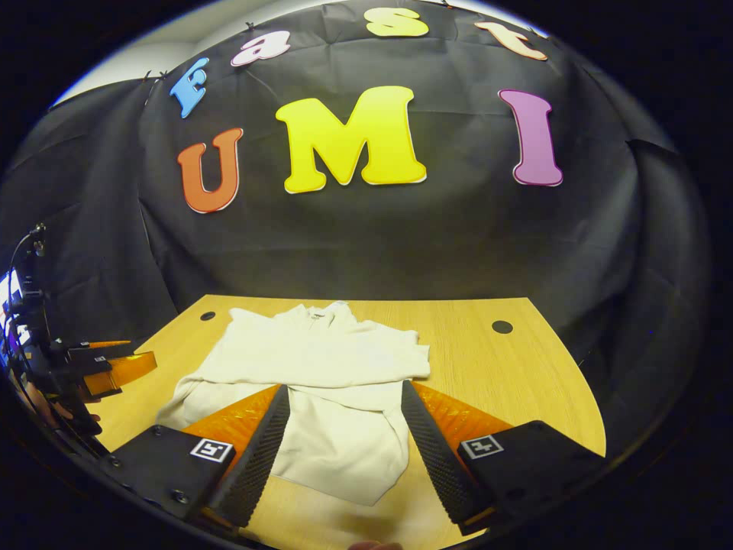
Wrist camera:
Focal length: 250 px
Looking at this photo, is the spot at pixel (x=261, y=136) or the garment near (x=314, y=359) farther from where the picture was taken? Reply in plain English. Between the garment near (x=314, y=359) and the spot at pixel (x=261, y=136), the one that lies farther from the camera is the spot at pixel (x=261, y=136).
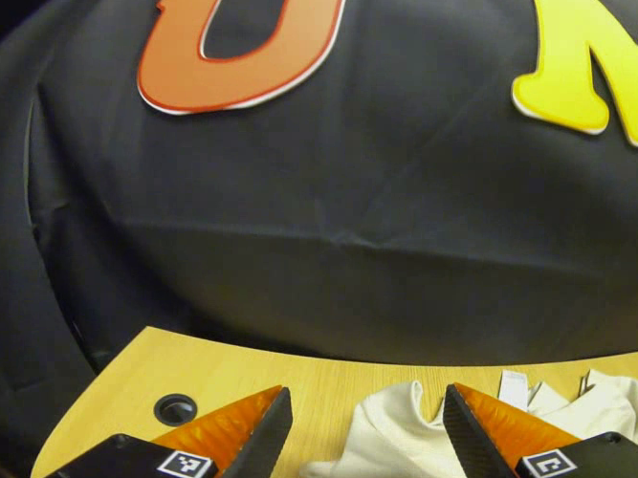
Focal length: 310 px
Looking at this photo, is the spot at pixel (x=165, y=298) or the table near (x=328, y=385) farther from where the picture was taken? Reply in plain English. Between the table near (x=328, y=385) and the spot at pixel (x=165, y=298), the one that lies farther from the camera is the spot at pixel (x=165, y=298).
